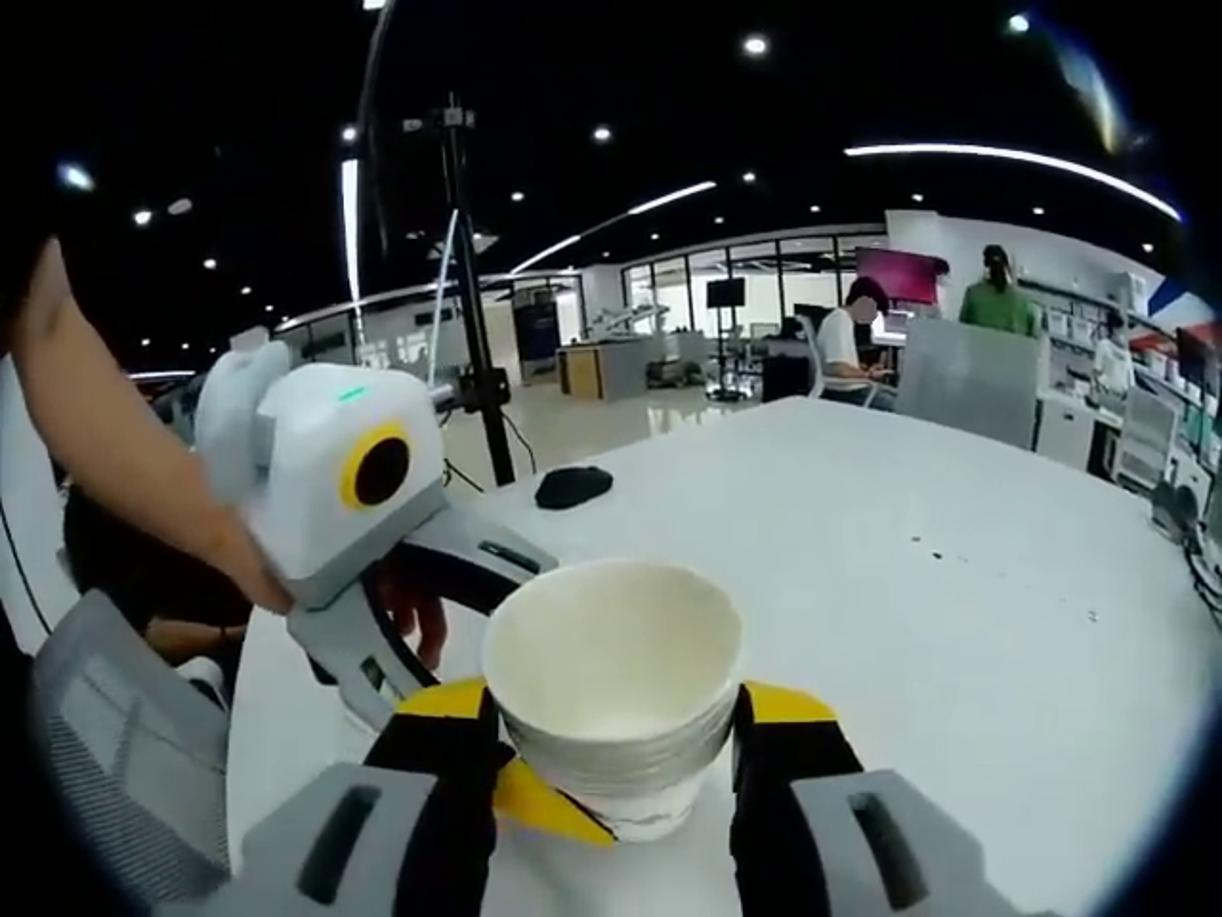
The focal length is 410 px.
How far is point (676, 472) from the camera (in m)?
0.55
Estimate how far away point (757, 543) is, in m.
0.37
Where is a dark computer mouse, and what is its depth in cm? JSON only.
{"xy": [566, 488], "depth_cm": 49.4}
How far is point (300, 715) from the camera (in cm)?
19.6
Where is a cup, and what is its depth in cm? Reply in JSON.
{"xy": [608, 654], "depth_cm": 12.0}
